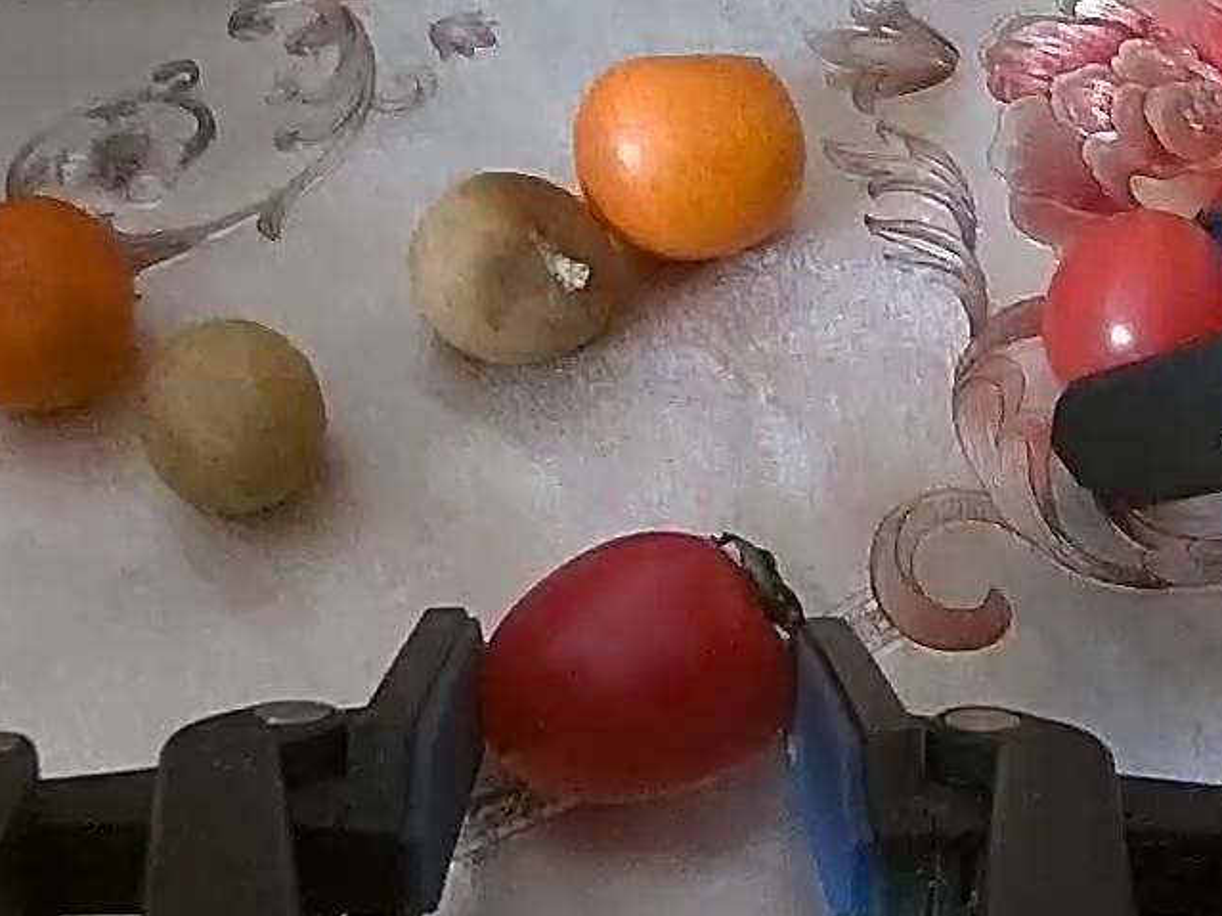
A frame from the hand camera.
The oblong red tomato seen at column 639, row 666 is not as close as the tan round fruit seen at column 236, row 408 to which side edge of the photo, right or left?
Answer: Left.
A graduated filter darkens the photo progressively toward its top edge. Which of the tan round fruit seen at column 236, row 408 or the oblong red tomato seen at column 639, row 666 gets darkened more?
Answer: The tan round fruit.
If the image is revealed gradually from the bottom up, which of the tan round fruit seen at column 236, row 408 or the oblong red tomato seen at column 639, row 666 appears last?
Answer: The tan round fruit.
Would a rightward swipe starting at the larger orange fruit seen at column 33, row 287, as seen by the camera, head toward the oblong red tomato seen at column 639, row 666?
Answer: Yes.
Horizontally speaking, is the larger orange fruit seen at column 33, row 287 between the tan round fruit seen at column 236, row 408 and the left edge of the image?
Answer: Yes.
